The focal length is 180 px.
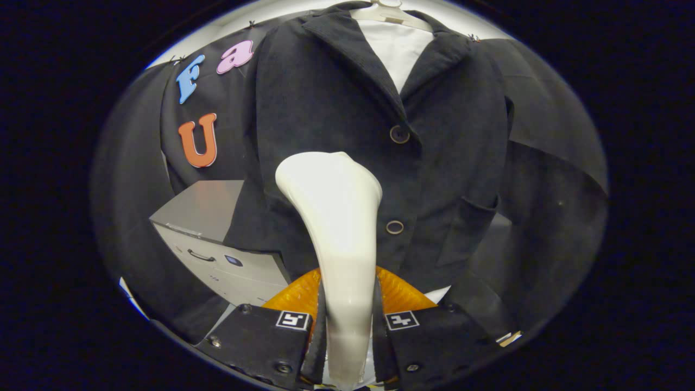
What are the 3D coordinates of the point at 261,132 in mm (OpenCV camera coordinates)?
(-112, -92, 182)

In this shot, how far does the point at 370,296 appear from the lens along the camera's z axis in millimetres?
98

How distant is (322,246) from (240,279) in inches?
16.51

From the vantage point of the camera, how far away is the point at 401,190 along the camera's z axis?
0.622 ft

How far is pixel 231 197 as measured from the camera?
395mm

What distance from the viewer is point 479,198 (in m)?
0.20

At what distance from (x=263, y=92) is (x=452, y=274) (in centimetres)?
42.9

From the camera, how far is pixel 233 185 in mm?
462

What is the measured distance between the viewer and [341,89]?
0.16 meters

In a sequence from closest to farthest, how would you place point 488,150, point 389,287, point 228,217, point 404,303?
1. point 404,303
2. point 389,287
3. point 488,150
4. point 228,217

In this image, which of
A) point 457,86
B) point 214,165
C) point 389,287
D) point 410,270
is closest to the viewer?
point 389,287

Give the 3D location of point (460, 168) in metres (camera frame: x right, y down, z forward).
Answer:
(0.135, -0.042, 0.185)

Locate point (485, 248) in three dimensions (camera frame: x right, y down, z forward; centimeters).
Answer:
(64.9, 28.7, 62.8)

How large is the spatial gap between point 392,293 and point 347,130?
0.575 ft

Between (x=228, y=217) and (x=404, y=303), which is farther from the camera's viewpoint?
(x=228, y=217)

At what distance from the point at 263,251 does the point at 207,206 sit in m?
0.28

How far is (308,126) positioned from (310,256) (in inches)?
7.30

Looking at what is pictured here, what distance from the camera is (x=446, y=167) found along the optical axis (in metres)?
0.18

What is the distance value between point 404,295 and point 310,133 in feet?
0.63

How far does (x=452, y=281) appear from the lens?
0.806 feet

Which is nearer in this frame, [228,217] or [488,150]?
[488,150]

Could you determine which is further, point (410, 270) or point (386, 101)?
point (410, 270)

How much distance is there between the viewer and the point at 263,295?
1.268 feet
